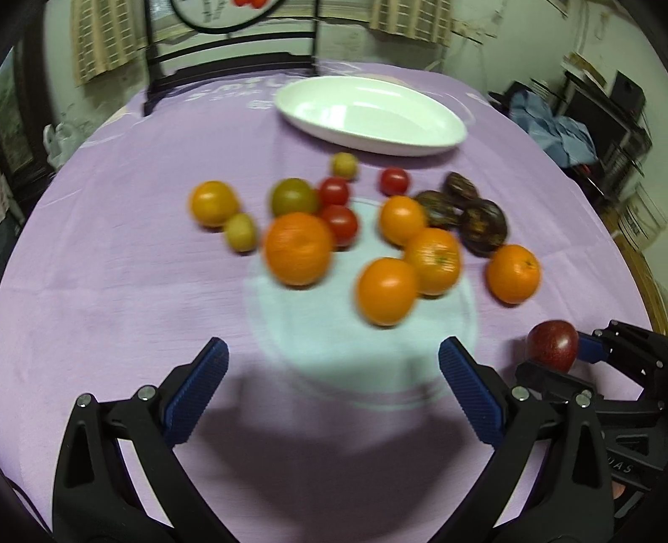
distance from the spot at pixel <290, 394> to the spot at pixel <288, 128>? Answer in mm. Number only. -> 283
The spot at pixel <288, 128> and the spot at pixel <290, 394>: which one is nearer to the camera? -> spot at pixel <290, 394>
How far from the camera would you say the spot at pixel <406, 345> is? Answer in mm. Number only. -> 148
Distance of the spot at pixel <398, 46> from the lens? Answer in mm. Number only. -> 788
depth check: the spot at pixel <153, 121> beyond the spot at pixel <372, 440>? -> yep
